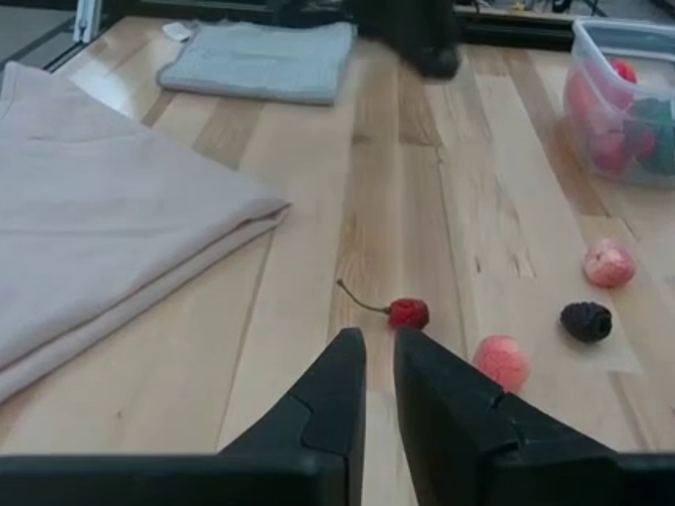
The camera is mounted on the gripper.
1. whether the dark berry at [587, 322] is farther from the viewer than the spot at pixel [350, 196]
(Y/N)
N.
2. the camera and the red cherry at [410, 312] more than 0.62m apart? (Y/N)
N.
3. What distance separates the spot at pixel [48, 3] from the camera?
About 0.680m.
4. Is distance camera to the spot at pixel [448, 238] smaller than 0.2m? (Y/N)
N.
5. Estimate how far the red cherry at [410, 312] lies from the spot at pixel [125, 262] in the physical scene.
About 0.170m.
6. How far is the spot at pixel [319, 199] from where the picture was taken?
About 0.381m.
